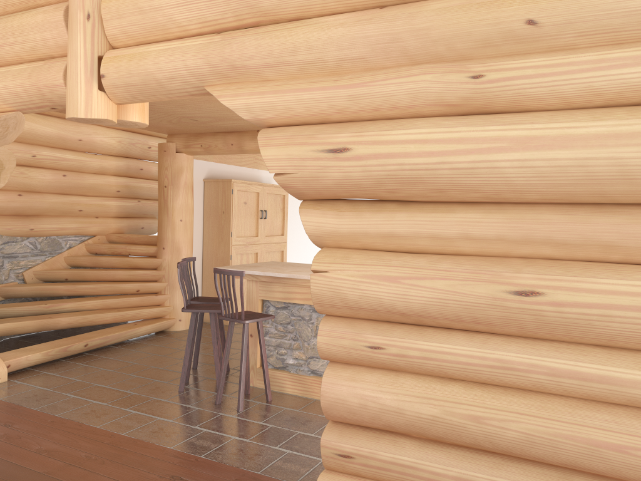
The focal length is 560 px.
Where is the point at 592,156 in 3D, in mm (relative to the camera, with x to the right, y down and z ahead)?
(1387, -429, 2831)

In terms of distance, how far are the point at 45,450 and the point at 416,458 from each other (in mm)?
2822

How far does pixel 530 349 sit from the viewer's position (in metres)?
3.09

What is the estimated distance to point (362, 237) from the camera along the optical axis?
11.8ft

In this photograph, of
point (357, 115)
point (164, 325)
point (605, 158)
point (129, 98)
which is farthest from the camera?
point (164, 325)

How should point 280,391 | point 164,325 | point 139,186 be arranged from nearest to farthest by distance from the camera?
point 280,391, point 164,325, point 139,186

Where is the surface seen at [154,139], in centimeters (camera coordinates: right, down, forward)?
(-296, -180, 987)

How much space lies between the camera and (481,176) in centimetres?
312

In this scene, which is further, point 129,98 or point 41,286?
point 41,286

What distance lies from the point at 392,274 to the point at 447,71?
125cm

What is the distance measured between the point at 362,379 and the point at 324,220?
106cm

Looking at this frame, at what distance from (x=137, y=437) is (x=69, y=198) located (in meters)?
5.07

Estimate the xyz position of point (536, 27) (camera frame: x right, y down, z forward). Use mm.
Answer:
(1170, -1153, 3004)

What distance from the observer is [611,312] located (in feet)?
9.30

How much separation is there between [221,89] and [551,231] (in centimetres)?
247

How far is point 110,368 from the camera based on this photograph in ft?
21.2

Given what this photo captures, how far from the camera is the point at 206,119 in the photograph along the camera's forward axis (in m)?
7.10

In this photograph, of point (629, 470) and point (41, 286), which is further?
point (41, 286)

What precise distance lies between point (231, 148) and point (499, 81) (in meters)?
5.48

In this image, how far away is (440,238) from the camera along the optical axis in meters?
3.37

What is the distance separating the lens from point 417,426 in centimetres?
335

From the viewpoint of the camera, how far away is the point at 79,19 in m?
4.53
